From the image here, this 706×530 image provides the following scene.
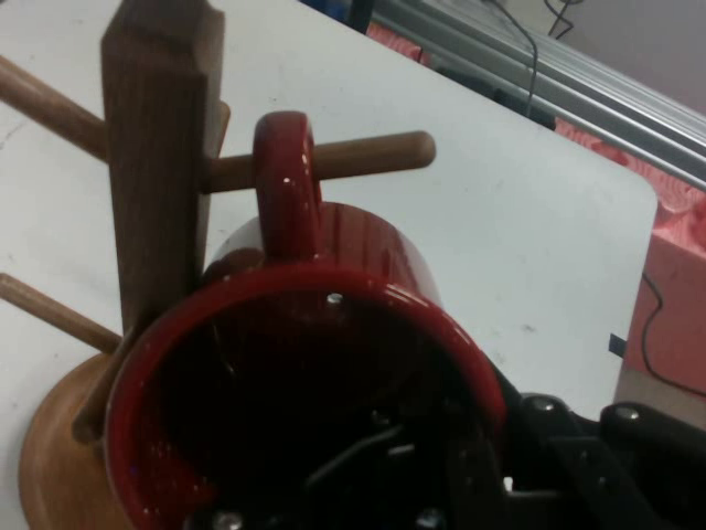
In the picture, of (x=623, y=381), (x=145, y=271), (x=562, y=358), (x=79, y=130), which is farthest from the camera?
(x=623, y=381)

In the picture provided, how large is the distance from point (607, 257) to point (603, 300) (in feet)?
0.161

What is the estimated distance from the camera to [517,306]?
1.758 feet

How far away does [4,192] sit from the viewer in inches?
18.85

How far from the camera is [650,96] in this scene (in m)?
0.849

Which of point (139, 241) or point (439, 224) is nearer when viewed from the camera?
point (139, 241)

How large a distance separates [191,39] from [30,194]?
0.401 meters

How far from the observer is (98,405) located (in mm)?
180

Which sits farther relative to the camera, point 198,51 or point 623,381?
point 623,381

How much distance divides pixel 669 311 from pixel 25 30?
39.59 inches

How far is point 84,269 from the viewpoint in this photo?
461 millimetres

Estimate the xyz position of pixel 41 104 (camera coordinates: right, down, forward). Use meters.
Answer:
(-0.076, -0.039, 0.164)

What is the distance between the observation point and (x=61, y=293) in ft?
1.469

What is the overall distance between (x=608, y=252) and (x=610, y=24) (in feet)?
1.693

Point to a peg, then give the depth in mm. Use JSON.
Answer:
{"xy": [371, 154], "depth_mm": 152}

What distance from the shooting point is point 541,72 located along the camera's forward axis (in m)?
0.840

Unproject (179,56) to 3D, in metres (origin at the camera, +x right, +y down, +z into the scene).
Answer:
(-0.035, -0.041, 0.134)

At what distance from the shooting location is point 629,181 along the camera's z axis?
65.7 centimetres
